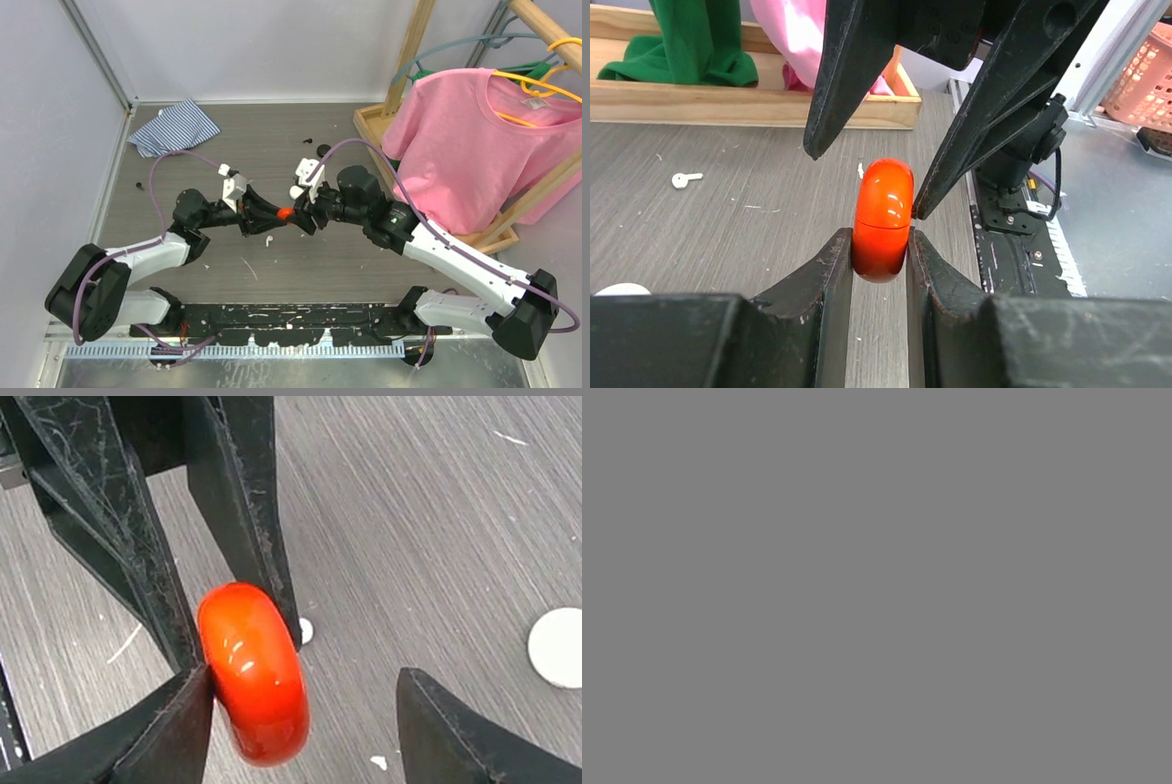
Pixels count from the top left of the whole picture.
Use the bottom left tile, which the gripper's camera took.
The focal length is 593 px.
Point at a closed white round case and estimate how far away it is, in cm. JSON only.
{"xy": [572, 649], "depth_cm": 35.5}
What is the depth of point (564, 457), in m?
0.408
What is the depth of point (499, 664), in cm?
36.9
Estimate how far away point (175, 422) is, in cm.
18.1
